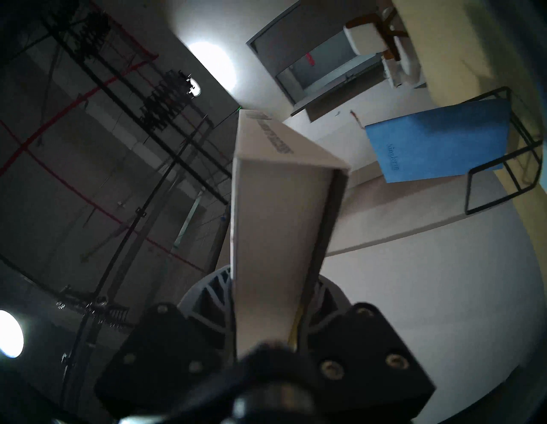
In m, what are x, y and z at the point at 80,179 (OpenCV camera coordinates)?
(-2.904, -0.476, 2.776)

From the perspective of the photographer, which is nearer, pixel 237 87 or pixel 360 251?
pixel 360 251

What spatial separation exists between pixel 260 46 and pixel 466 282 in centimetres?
421.3

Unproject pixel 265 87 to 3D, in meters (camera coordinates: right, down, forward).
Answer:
(-0.065, -2.409, 3.899)

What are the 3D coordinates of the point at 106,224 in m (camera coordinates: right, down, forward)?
(-2.373, 0.208, 2.784)

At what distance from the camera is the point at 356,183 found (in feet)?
6.39

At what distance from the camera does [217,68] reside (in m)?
3.75

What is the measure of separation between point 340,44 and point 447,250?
5.32 m

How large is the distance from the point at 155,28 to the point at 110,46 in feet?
3.74

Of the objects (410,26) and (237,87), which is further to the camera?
(237,87)

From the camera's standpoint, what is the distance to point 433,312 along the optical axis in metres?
0.89

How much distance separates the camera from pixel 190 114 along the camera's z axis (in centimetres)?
448.2

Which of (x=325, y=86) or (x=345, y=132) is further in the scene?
(x=325, y=86)

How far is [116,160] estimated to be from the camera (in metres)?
3.31

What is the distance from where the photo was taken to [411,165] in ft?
1.10

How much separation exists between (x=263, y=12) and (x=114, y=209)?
13.165ft

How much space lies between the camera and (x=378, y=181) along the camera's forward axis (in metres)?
1.83

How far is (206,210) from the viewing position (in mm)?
4190

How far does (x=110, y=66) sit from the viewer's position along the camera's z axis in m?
3.56

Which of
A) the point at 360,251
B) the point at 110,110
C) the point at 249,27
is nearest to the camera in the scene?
the point at 360,251

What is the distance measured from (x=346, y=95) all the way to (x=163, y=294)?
4.09 metres

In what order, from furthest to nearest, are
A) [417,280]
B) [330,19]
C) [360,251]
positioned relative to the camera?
[330,19]
[360,251]
[417,280]

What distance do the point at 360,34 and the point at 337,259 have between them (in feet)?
7.36
